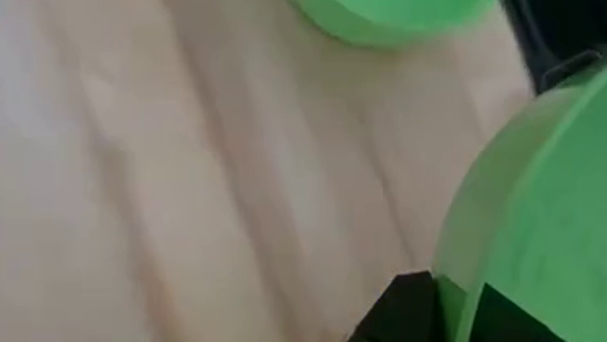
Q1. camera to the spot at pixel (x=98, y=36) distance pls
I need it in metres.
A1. Estimated at 0.254 metres.

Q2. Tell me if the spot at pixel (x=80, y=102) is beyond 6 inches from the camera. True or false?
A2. True

